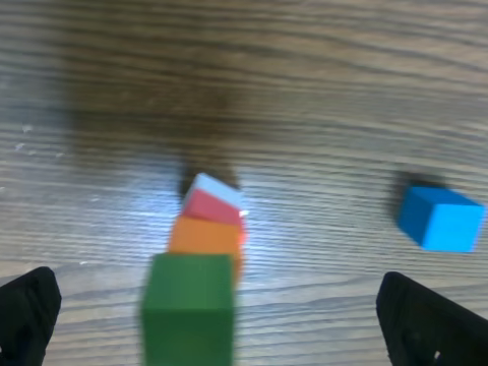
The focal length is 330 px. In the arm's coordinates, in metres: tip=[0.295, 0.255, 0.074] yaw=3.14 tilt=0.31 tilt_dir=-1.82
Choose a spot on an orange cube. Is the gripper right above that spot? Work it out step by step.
Orange cube: pixel (208, 236)
Spot straight below the gripper: (219, 285)
Gap right in the picture: about -0.003 m
Gap up in the picture: about 0.004 m
Picture right, in the arm's axes = (cos(yaw), sin(yaw)) = (cos(3.14), sin(3.14)) = (-1.000, 0.002)
Picture up, in the arm's axes = (-sin(yaw), cos(yaw)) = (-0.002, -1.000)
Move = gap right * picture right + gap up * picture up = -0.003 * (-1.000, 0.002) + 0.004 * (-0.002, -1.000) = (0.003, -0.004) m
New position = tip + move = (0.295, 0.255) + (0.003, -0.004) = (0.298, 0.251) m
Length of the move = sqrt(0.003^2 + (-0.004)^2) = 0.005 m
Lined up (within 0.02 m)? 0.005 < 0.02, so yes
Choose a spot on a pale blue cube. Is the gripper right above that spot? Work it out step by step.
Pale blue cube: pixel (218, 188)
Spot straight below the gripper: (219, 285)
Gap right in the picture: about 0.000 m
Gap up in the picture: about 0.006 m
Picture right, in the arm's axes = (cos(yaw), sin(yaw)) = (cos(3.14), sin(3.14)) = (-1.000, 0.002)
Picture up, in the arm's axes = (-sin(yaw), cos(yaw)) = (-0.002, -1.000)
Move = gap right * picture right + gap up * picture up = 0.000 * (-1.000, 0.002) + 0.006 * (-0.002, -1.000) = (0.000, -0.006) m
New position = tip + move = (0.295, 0.255) + (0.000, -0.006) = (0.295, 0.249) m
Length of the move = sqrt(0.000^2 + (-0.006)^2) = 0.006 m
Lined up (within 0.02 m)? 0.006 < 0.02, so yes
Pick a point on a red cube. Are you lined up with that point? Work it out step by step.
Red cube: pixel (212, 207)
Spot straight below the gripper: (219, 285)
Gap right in the picture: about -0.002 m
Gap up in the picture: about 0.006 m
Picture right, in the arm's axes = (cos(yaw), sin(yaw)) = (cos(3.14), sin(3.14)) = (-1.000, 0.002)
Picture up, in the arm's axes = (-sin(yaw), cos(yaw)) = (-0.002, -1.000)
Move = gap right * picture right + gap up * picture up = -0.002 * (-1.000, 0.002) + 0.006 * (-0.002, -1.000) = (0.002, -0.006) m
New position = tip + move = (0.295, 0.255) + (0.002, -0.006) = (0.297, 0.249) m
Length of the move = sqrt(0.002^2 + (-0.006)^2) = 0.006 m
Lined up (within 0.02 m)? 0.006 < 0.02, so yes
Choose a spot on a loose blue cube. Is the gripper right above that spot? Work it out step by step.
Loose blue cube: pixel (441, 218)
Spot straight below the gripper: (219, 285)
Gap right in the picture: about 0.110 m
Gap up in the picture: about -0.009 m (measured in the arm's xy plane; from this camera angle, the point appears above the landing spot)
Picture right, in the arm's axes = (cos(yaw), sin(yaw)) = (cos(3.14), sin(3.14)) = (-1.000, 0.002)
Picture up, in the arm's axes = (-sin(yaw), cos(yaw)) = (-0.002, -1.000)
Move = gap right * picture right + gap up * picture up = 0.110 * (-1.000, 0.002) + (-0.009) * (-0.002, -1.000) = (-0.110, 0.009) m
New position = tip + move = (0.295, 0.255) + (-0.110, 0.009) = (0.185, 0.264) m
Length of the move = sqrt((-0.110)^2 + 0.009^2) = 0.110 m
Lined up (within 0.02 m)? 0.110 >= 0.02, so no
